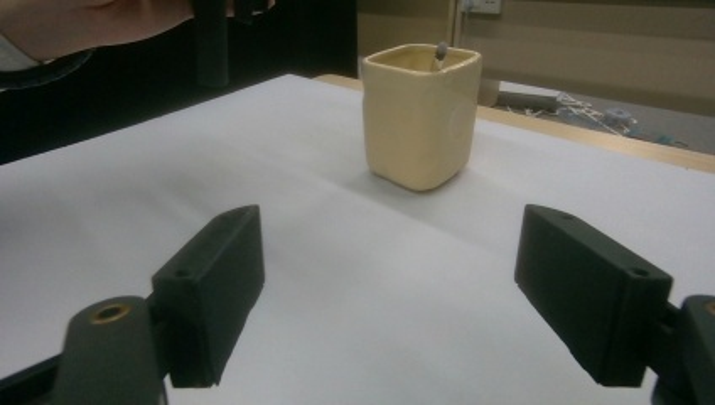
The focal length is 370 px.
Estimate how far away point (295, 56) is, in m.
1.11
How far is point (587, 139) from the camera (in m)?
0.46
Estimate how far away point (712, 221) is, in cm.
27.9
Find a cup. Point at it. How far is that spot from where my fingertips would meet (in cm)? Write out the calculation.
Where the fingertips would meet: pixel (385, 224), depth ≈ 11.2 cm
Cup: pixel (420, 93), depth ≈ 27.9 cm
Forward = object depth - fingertip depth = 27.9 - 11.2 = 16.7 cm
Right of the fingertips ≈ 4.0 cm
Down from the fingertips ≈ -9.0 cm
Distance = √(forward² + right² + down²) = √(16.7² + 4.0² + (-9.0)²) = 19.4 cm
